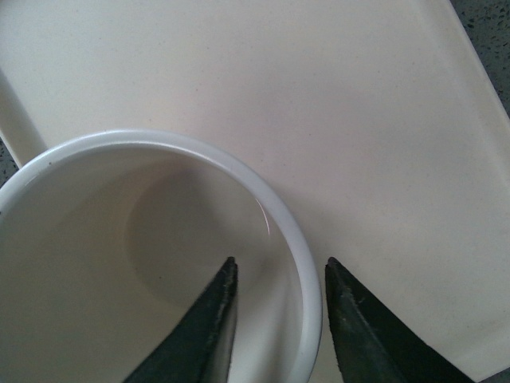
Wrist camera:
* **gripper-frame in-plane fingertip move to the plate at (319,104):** Right: 0.024 m, up: 0.028 m.
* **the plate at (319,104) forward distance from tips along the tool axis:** 0.088 m.
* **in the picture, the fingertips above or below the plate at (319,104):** Below.
